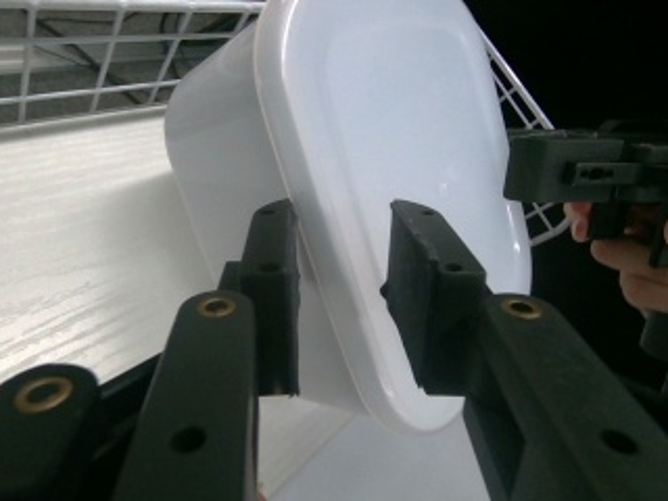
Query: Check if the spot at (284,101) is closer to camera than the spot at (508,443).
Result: No
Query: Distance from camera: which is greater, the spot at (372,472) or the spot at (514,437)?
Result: The spot at (372,472)
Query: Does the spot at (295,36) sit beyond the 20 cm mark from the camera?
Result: No
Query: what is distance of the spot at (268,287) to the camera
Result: 7.7 cm
